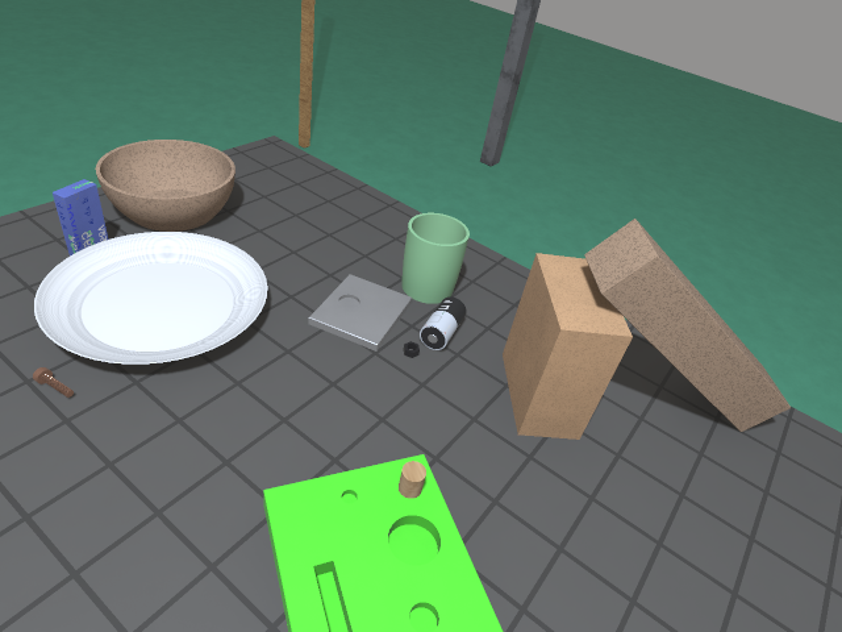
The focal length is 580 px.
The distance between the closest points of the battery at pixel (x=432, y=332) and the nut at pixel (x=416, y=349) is 0.7 centimetres.
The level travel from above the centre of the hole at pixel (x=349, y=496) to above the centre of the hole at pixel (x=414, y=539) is 4.9 centimetres.
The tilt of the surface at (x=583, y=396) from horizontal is 90°.
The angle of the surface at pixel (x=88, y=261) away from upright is 60°.
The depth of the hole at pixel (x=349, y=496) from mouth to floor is 0.4 centimetres.
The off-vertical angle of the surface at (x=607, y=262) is 36°.
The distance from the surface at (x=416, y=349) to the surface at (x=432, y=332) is 2.0 centimetres.
